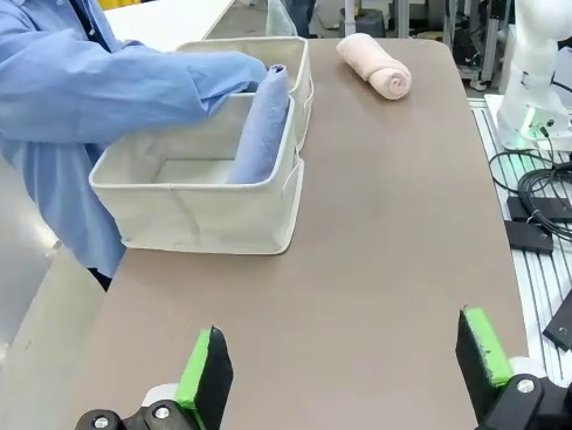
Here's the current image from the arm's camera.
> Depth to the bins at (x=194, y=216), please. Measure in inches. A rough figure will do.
23 inches
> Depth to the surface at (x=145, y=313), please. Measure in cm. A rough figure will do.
57 centimetres
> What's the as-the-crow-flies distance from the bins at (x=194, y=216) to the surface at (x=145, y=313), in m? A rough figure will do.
0.16 metres
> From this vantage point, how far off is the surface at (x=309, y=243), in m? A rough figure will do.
0.63 metres
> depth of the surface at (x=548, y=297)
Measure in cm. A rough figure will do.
66 centimetres
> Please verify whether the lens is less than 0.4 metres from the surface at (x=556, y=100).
No
